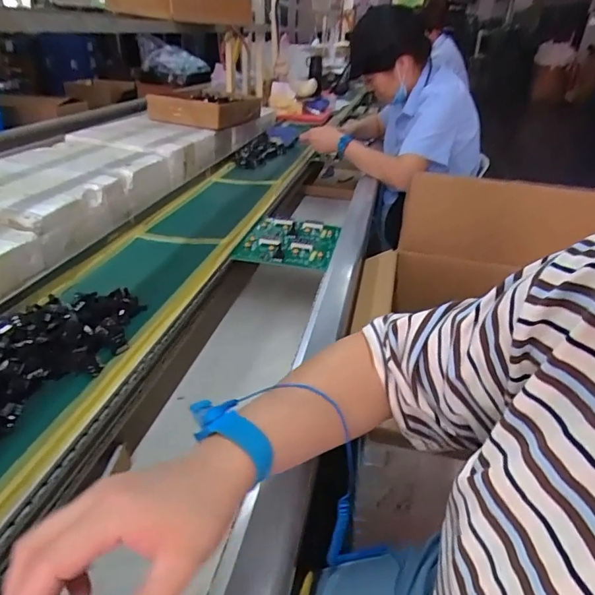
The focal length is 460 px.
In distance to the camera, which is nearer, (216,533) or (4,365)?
(216,533)

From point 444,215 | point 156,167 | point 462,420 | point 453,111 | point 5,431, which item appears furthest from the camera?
point 453,111

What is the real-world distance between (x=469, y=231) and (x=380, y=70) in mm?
611

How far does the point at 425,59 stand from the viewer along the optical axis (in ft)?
4.19

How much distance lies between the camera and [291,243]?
813mm

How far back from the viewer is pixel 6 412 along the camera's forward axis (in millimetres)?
423

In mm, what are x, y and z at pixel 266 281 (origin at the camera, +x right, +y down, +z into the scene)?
(-59, -29, 868)

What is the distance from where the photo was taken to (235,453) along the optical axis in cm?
28.5

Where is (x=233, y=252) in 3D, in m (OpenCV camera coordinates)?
(-0.110, -0.077, 0.782)

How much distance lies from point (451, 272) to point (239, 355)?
0.44 meters

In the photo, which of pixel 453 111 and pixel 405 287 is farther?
pixel 453 111

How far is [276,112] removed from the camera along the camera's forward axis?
5.871 feet

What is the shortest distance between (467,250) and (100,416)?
691mm

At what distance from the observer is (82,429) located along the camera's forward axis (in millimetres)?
438

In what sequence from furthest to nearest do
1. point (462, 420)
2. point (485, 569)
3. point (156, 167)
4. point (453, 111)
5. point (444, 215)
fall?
point (453, 111), point (156, 167), point (444, 215), point (462, 420), point (485, 569)

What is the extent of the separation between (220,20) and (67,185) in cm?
64.7

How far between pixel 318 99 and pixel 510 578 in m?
2.05

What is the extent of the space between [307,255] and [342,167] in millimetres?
893

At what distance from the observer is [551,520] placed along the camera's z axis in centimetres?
21.5

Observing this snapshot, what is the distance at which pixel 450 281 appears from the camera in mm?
887

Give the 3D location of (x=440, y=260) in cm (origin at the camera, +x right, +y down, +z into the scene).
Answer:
(27.2, -7.0, 86.9)

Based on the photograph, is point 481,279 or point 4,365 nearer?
point 4,365

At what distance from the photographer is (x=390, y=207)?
140.4 cm
